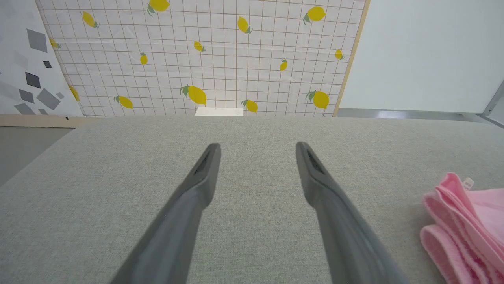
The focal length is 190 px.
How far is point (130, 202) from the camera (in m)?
0.216
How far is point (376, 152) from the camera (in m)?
0.312
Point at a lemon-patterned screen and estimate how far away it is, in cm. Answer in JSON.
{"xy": [205, 59], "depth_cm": 80.1}
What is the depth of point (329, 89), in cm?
89.1
